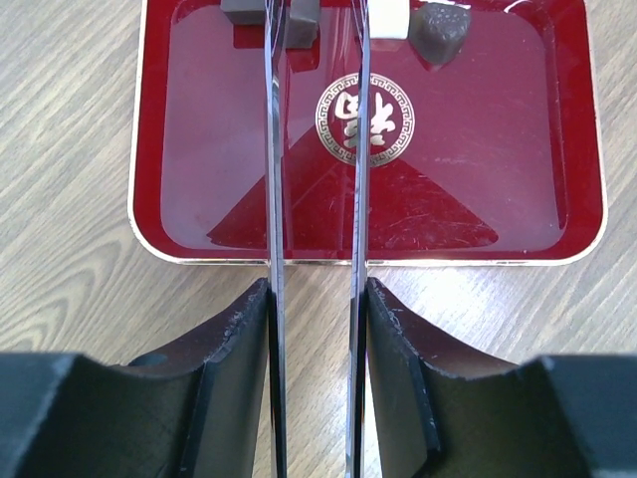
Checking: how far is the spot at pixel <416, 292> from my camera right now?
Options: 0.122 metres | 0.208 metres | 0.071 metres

0.208 metres

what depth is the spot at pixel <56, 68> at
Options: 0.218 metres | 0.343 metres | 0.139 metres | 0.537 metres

0.218 metres

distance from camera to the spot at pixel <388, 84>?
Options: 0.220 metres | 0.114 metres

0.220 metres

